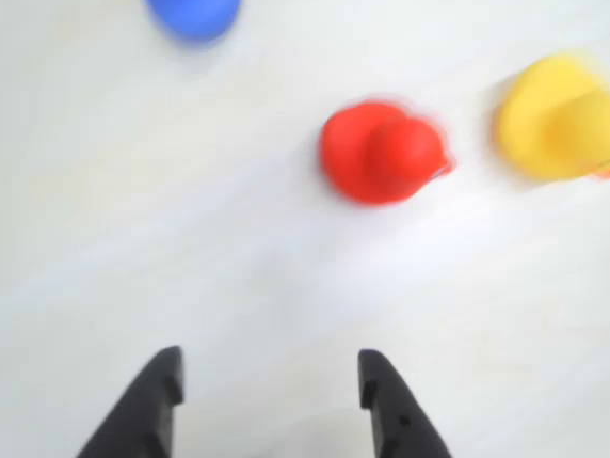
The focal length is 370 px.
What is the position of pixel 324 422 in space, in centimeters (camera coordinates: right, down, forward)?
(1.0, 9.8, 18.3)

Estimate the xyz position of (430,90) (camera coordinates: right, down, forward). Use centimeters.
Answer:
(6.6, -7.3, 20.4)

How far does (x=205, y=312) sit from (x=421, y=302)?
0.118 metres

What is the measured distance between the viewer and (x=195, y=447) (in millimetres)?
183

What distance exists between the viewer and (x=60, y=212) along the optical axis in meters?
0.209

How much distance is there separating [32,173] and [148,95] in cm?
8.1

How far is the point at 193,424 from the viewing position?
0.186 metres

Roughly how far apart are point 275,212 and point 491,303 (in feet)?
0.403

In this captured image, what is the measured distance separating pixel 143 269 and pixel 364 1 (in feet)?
0.616

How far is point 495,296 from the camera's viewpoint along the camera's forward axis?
0.637 feet

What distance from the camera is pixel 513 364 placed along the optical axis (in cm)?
18.5

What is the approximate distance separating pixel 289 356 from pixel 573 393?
0.459 ft

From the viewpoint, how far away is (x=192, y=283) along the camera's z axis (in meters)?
0.206

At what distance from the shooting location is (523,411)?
17.9 centimetres

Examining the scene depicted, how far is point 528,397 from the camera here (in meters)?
0.181

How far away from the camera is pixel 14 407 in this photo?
19.1 centimetres

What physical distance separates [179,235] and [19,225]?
0.093 meters

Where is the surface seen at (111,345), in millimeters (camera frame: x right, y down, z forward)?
(-108, 65, 200)
